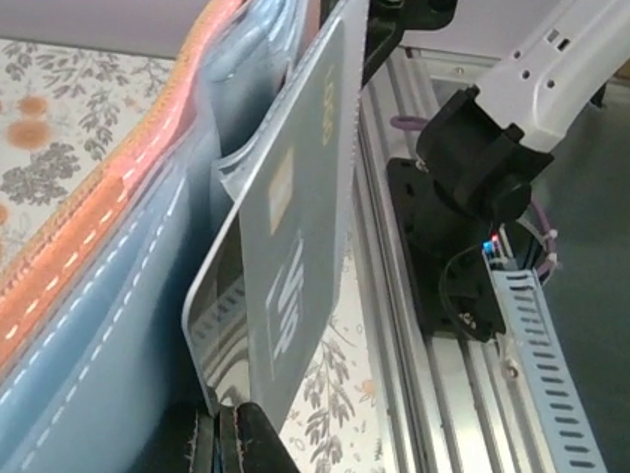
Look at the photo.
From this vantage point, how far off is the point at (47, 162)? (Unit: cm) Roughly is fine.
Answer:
56
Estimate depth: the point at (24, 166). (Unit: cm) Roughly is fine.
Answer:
55
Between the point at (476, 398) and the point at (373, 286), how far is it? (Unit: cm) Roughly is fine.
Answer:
12
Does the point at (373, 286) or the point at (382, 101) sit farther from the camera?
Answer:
point at (382, 101)
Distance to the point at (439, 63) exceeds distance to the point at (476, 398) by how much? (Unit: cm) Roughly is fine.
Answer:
29
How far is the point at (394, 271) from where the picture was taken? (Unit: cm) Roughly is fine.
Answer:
59
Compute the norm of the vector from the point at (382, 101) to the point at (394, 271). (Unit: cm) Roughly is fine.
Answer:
24
